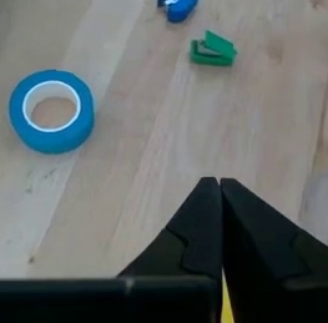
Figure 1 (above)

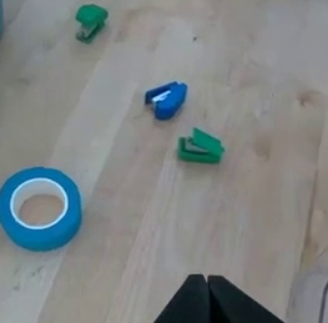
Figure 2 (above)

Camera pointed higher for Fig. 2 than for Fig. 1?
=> yes
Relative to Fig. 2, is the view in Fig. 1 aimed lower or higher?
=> lower
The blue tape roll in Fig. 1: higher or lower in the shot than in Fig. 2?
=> higher
